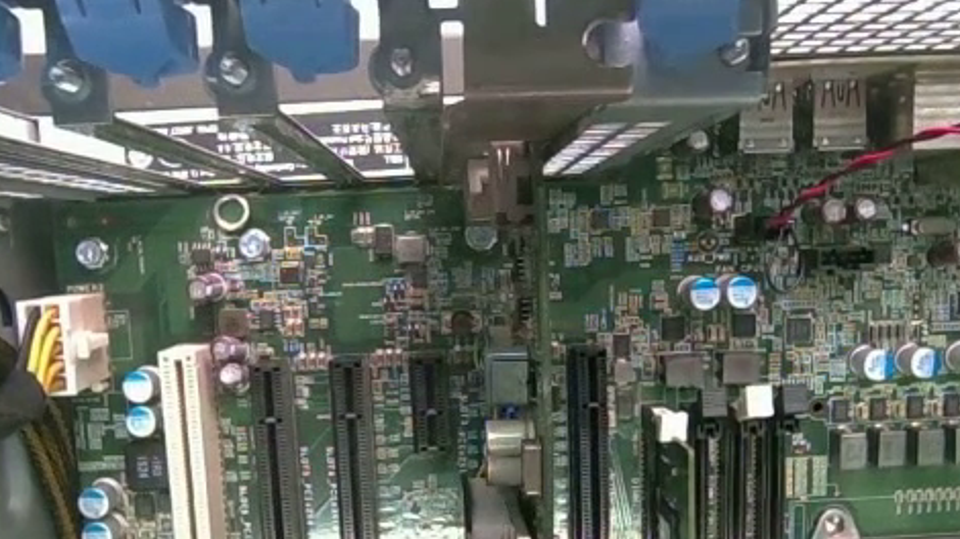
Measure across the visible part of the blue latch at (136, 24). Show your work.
True span: about 1.3 cm
Opposite edges: (65, 35), (193, 17)
Apparent span = sqrt((193 - 65)^2 + (35 - 17)^2) = 129 px
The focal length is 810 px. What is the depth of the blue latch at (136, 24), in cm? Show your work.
Depth = focal length * true span / apparent span = 810 * 1.3 / 129 = 8.2 cm
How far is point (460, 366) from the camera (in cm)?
21.2
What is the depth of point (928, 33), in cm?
15.5
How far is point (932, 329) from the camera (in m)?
0.213
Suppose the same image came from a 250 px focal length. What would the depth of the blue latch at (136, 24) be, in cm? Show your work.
Depth = focal length * true span / apparent span = 250 * 1.3 / 129 = 2.5 cm
